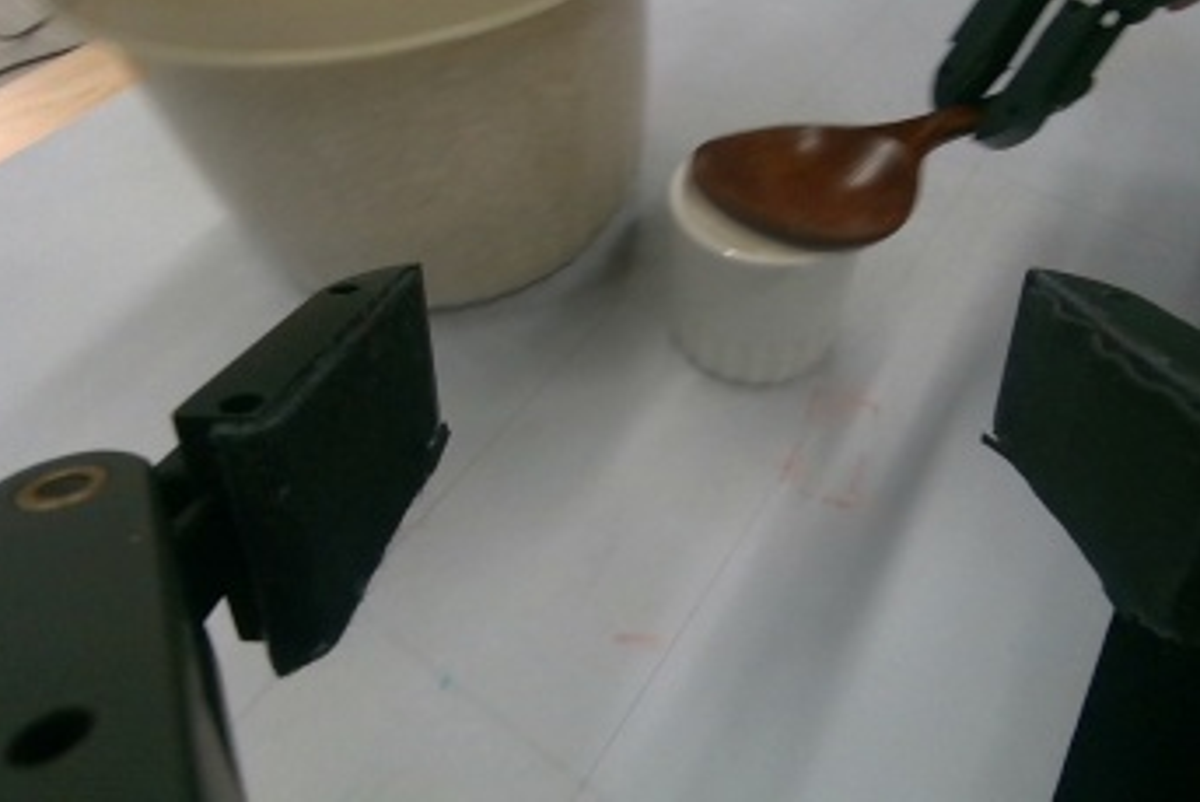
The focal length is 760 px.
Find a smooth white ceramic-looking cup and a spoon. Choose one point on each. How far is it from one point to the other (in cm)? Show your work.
Smooth white ceramic-looking cup: pixel (757, 288), depth: about 23.3 cm
Spoon: pixel (813, 183), depth: about 21.6 cm
Offset across the image: about 3.1 cm
Depth offset = 23.3 - 21.6 = 1.7 cm
Straight-line distance = sqrt(offset across the image^2 + depth offset^2) = sqrt(3.1^2 + 1.7^2) = 3.5 cm
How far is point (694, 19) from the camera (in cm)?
42.3
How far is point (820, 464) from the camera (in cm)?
26.4
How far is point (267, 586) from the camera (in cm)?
7.5
